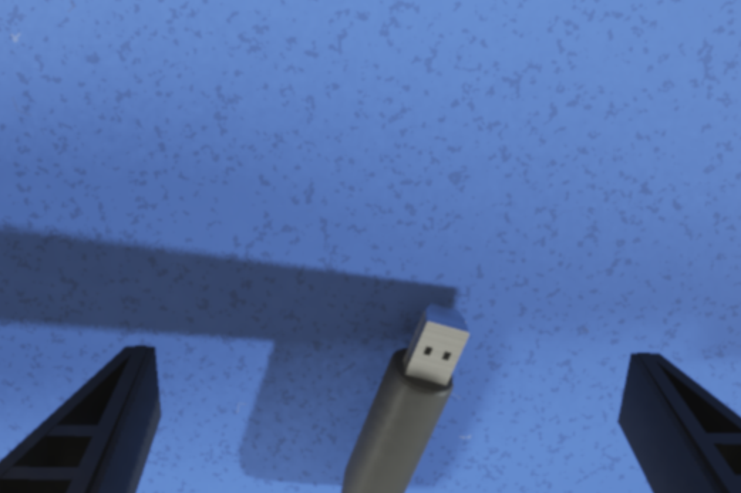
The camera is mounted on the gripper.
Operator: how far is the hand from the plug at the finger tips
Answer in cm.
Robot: about 1.2 cm
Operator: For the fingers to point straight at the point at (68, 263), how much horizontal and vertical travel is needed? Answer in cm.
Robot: 5.9 cm to the left, 1.5 cm up
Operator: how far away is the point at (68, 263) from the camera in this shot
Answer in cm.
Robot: about 14.5 cm
